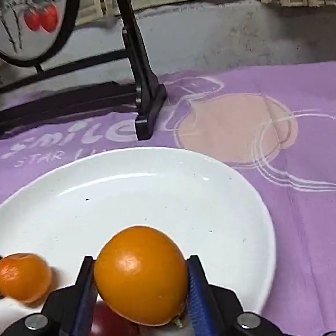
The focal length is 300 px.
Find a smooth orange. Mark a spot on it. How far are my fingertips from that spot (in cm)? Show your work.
Where the fingertips would meet: pixel (146, 271), depth ≈ 12.9 cm
Smooth orange: pixel (141, 278), depth ≈ 9.8 cm
Forward = object depth − fingertip depth = 9.8 − 12.9 = -3.1 cm
Right of the fingertips ≈ -0.2 cm
Down from the fingertips ≈ -0.7 cm
Straight-line distance = √(forward² + right² + down²) = √((-3.1)² + (-0.2)² + (-0.7)²) = 3.2 cm
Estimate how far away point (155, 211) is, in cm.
25.8
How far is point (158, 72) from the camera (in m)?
1.002
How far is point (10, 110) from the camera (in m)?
0.502
